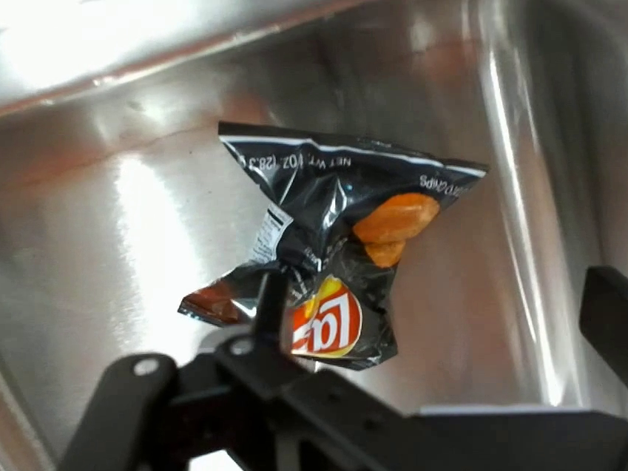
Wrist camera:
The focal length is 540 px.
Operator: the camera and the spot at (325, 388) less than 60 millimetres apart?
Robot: No
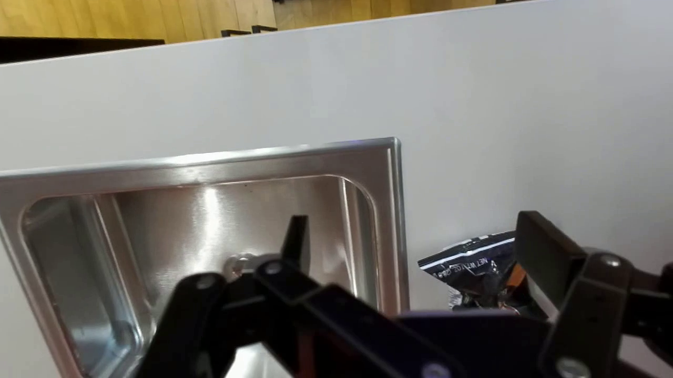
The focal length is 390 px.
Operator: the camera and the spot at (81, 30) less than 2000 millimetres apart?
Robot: Yes
